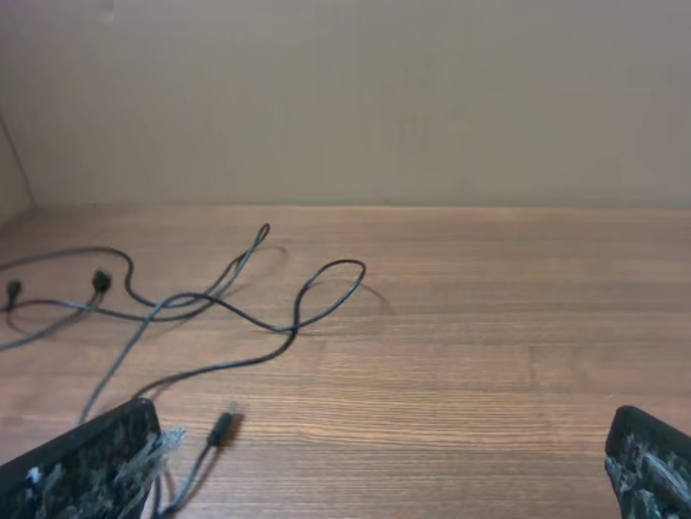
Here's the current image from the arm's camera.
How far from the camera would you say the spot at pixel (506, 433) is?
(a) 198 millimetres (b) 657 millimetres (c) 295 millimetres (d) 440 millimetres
(c) 295 millimetres
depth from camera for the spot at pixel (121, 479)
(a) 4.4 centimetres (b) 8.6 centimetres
(b) 8.6 centimetres
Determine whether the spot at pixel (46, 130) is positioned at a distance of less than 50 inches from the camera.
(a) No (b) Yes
(b) Yes
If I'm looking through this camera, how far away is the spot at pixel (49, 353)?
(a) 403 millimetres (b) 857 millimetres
(a) 403 millimetres
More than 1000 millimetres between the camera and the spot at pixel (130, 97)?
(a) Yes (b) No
(b) No
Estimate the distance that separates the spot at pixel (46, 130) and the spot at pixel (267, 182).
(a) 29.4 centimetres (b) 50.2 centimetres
(a) 29.4 centimetres
